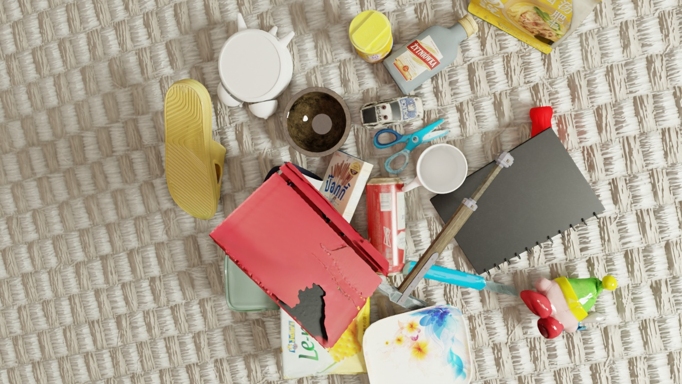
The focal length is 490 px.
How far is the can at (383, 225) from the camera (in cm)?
86.3
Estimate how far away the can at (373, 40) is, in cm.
82.2
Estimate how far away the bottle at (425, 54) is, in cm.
83.7
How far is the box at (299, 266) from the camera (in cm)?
68.9
